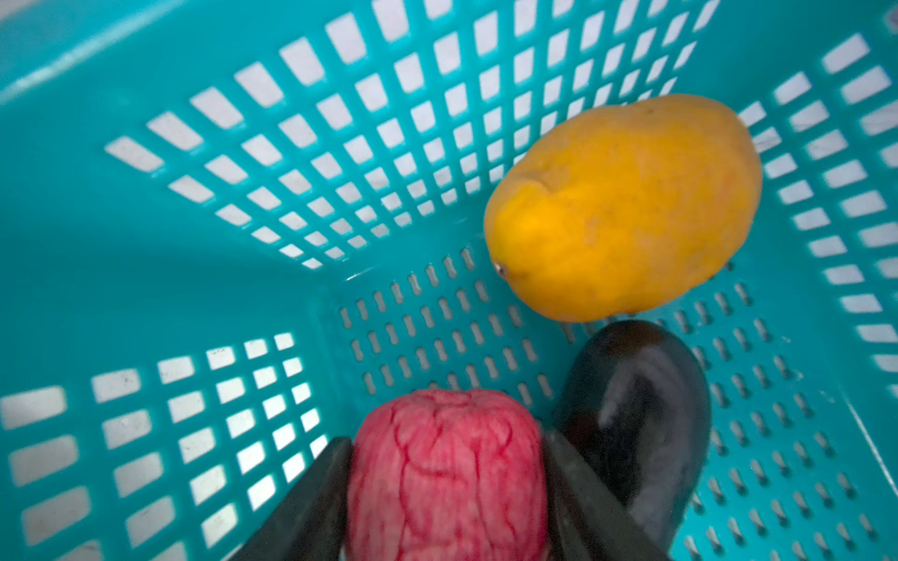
Would cropping away the left half of the photo leave the eggplant in it? -> Yes
Should someone push the eggplant rightward, as the camera sees it, to bring it within the gripper's reach? -> No
